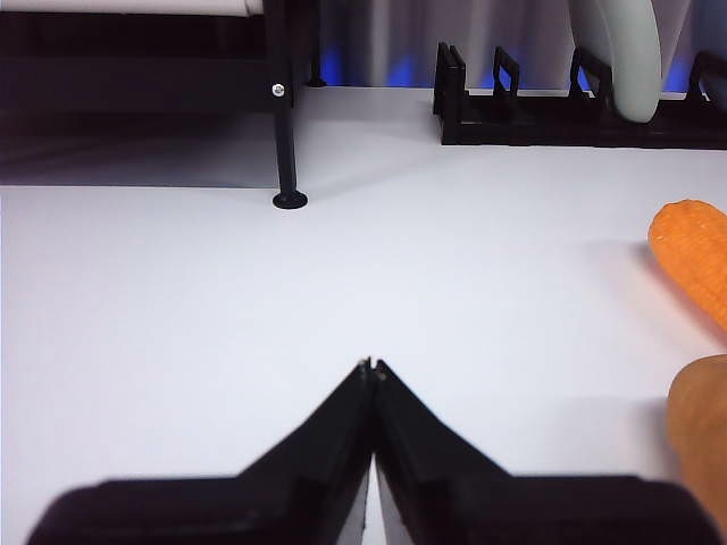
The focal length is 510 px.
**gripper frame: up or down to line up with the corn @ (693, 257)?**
down

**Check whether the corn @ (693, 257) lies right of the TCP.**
yes

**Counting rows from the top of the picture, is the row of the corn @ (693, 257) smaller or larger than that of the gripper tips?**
smaller

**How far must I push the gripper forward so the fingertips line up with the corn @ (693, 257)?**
179mm

